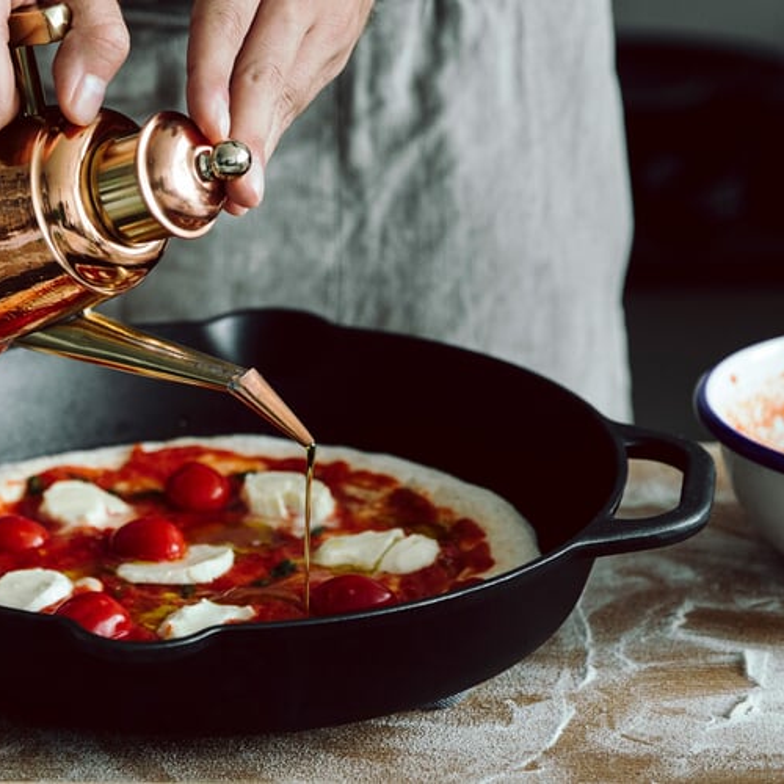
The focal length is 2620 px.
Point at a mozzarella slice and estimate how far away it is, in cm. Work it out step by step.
Location: (181, 569)
Opposite edges: (116, 574), (229, 558)
Span in the image = sqrt((229 - 116)**2 + (574 - 558)**2) = 114 px
Actual span ~ 4.3 cm
Depth = focal length * actual span / span in the image = 2620 * 4.3 / 114 = 98.8 cm
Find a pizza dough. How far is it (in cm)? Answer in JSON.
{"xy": [210, 558], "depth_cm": 97.7}
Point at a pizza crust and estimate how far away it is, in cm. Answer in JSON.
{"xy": [16, 477], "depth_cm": 106.1}
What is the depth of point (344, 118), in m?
1.16
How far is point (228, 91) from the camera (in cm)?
87.3
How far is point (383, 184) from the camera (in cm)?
117.1
